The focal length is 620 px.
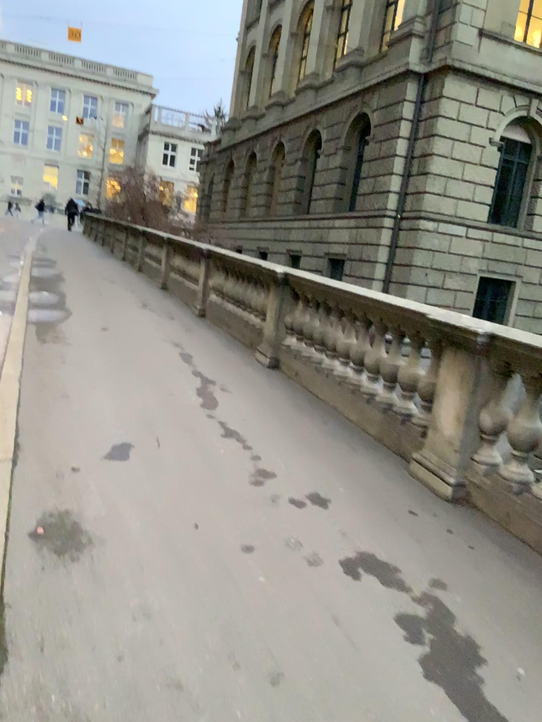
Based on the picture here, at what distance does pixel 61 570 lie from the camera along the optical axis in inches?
99.5

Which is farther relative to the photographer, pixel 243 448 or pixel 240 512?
pixel 243 448

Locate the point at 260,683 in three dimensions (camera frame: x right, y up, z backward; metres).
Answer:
(-0.03, -1.07, -2.07)

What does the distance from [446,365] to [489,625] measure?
1.67 metres

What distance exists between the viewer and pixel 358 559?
9.65 feet

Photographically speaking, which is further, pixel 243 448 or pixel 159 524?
pixel 243 448

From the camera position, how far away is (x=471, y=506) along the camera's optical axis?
362 centimetres

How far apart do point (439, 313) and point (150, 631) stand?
8.38 feet

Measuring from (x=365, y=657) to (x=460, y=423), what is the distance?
1808 millimetres

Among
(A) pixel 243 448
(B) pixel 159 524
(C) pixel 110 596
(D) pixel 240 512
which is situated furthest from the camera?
(A) pixel 243 448

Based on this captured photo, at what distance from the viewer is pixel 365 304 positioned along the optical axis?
4923 millimetres

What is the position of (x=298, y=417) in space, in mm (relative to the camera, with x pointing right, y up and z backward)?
(221, -454, -4986)

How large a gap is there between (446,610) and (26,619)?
5.45 feet

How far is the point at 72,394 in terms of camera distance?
186 inches

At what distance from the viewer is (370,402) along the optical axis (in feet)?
15.8

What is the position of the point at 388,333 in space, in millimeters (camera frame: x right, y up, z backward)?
(907, 214, -4782)

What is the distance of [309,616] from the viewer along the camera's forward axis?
2453 mm

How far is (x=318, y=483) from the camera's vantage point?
375 centimetres

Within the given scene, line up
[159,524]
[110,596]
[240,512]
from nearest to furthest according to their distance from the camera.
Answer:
[110,596] < [159,524] < [240,512]

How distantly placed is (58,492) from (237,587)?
1.16 metres

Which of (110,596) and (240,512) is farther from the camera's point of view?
(240,512)

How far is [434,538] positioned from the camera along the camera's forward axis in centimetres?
322

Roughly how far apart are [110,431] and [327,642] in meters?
2.28
